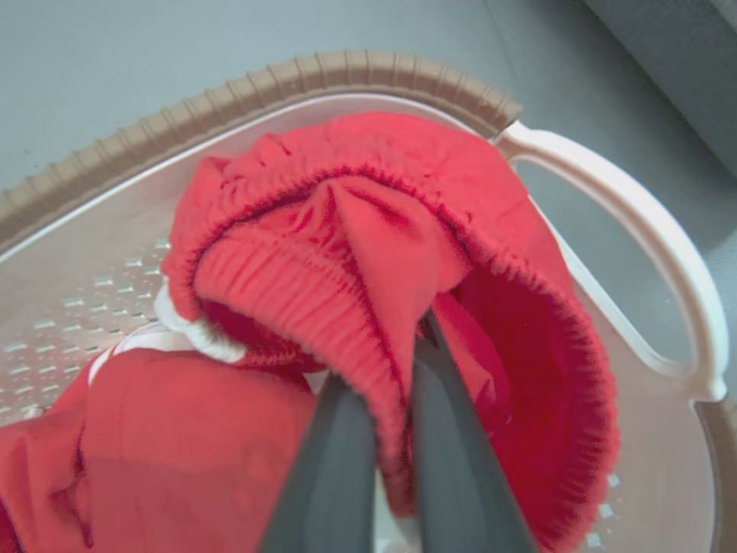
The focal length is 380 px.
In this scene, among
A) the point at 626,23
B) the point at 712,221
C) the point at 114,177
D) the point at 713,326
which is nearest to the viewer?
the point at 713,326

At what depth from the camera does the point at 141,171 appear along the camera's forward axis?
0.126 m

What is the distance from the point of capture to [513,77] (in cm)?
30.9

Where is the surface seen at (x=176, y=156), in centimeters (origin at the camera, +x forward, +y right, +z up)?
(12.8, -6.3, 4.0)

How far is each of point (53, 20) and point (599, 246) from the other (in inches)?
17.91

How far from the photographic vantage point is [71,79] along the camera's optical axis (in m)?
0.270

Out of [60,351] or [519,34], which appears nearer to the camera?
[60,351]

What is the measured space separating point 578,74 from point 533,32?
0.057 m

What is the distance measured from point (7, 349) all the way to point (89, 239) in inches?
2.59

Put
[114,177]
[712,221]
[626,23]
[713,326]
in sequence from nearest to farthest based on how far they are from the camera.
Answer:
[713,326], [114,177], [626,23], [712,221]

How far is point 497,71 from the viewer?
1.010 ft

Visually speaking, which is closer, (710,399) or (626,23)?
(710,399)

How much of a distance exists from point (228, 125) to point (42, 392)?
0.176 metres

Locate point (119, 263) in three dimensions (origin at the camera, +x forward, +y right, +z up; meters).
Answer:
(0.162, -0.102, 0.006)

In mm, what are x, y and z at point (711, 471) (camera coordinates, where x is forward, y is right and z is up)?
(113, 115, -66)

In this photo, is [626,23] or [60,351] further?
[626,23]

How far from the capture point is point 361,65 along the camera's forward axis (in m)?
0.121

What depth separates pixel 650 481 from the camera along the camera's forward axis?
0.425ft

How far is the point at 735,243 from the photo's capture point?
12.05 inches

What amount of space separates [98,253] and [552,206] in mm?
293

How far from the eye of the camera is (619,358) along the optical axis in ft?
0.437

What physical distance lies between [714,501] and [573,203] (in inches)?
9.25

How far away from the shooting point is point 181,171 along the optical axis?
0.443 ft
